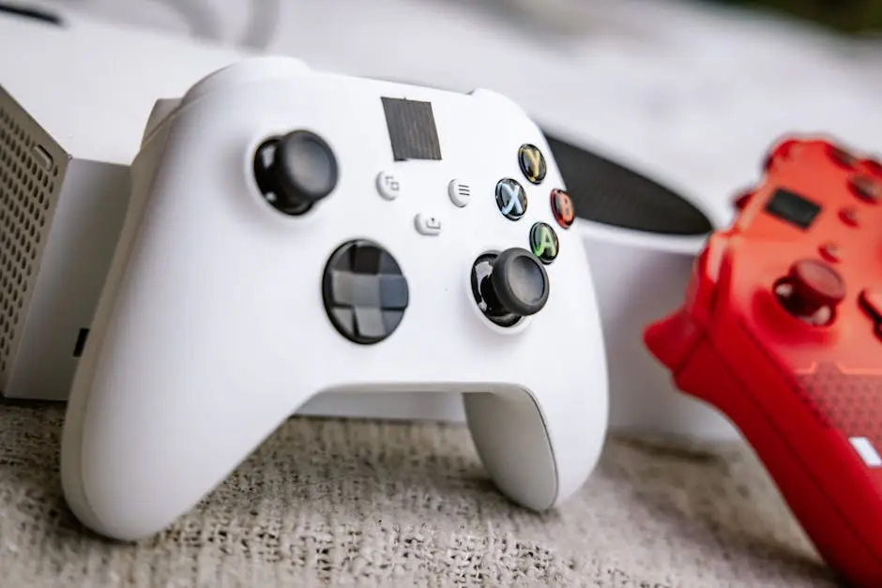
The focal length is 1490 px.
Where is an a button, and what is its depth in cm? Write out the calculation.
Pixel: (364, 292)
Edges: (355, 241), (373, 342)
Span in pixels = sqrt((373 - 355)**2 + (342 - 241)**2) = 103 px
Actual span ~ 2.8 cm
Distance = focal length * actual span / span in pixels = 1490 * 2.8 / 103 = 40.5 cm
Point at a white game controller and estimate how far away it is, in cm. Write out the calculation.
Pixel: (331, 290)
Edges: (91, 339), (579, 237)
Span in pixels = sqrt((579 - 91)**2 + (339 - 237)**2) = 499 px
Actual span ~ 13.6 cm
Distance = focal length * actual span / span in pixels = 1490 * 13.6 / 499 = 40.6 cm
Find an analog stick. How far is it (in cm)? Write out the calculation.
Pixel: (296, 171)
Edges: (260, 190), (332, 151)
Span in pixels = sqrt((332 - 260)**2 + (190 - 151)**2) = 82 px
Actual span ~ 2.2 cm
Distance = focal length * actual span / span in pixels = 1490 * 2.2 / 82 = 40.0 cm
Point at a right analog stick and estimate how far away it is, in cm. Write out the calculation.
Pixel: (509, 285)
Edges: (472, 287), (548, 284)
Span in pixels = sqrt((548 - 472)**2 + (287 - 284)**2) = 76 px
Actual span ~ 2.2 cm
Distance = focal length * actual span / span in pixels = 1490 * 2.2 / 76 = 43.1 cm
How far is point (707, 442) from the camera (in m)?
0.591
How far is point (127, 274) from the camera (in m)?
0.390
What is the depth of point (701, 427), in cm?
58.8
